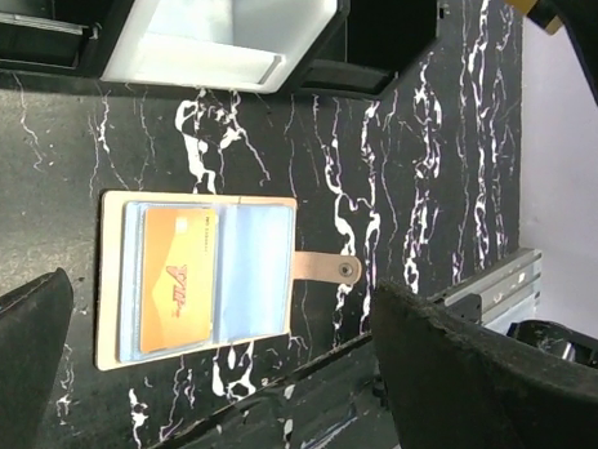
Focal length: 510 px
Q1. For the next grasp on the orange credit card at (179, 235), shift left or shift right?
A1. With the gripper as reference, the orange credit card at (179, 235) sits to the left.

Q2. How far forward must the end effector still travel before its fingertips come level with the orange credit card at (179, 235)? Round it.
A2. The approach-axis offset between the TCP and the orange credit card at (179, 235) is 4 in.

